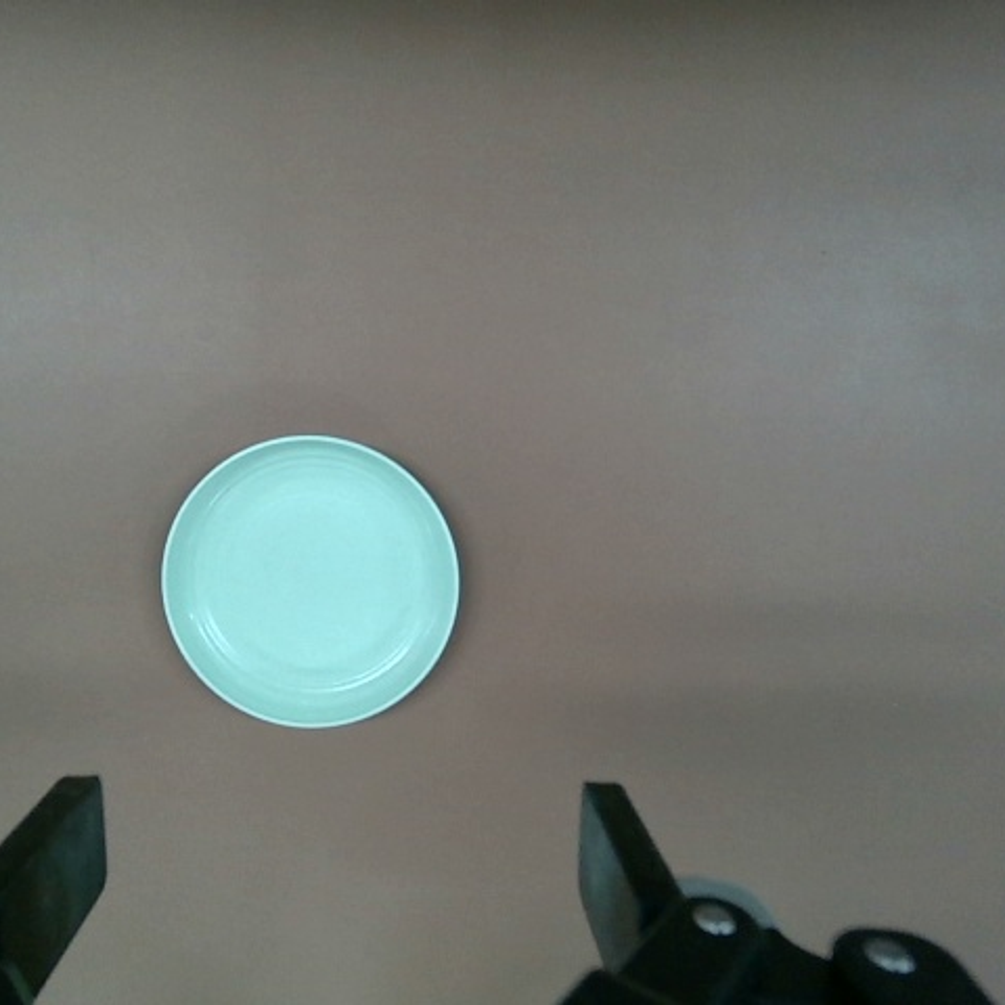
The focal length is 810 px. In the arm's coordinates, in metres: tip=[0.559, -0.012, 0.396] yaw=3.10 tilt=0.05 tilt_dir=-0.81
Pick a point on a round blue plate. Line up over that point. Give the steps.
Round blue plate: at (310, 564)
Where the gripper would land: (401, 544)
Offset right in the picture ≈ -0.063 m
Offset up in the picture ≈ -0.013 m
Picture right, in the arm's axes = (cos(yaw), sin(yaw)) = (cos(3.10), sin(3.10)) = (-0.999, 0.042)
Picture up, in the arm's axes = (-sin(yaw), cos(yaw)) = (-0.042, -0.999)
Move = offset right × picture right + offset up × picture up = -0.063 × (-0.999, 0.042) + (-0.013) × (-0.042, -0.999) = (0.063, 0.010) m
New position = tip + move = (0.559, -0.012) + (0.063, 0.010) = (0.622, -0.002) m
Distance to move = √(0.063² + 0.010²) = 0.064 m
Lined up already (within 0.02 m)? 0.064 ≥ 0.02, so no
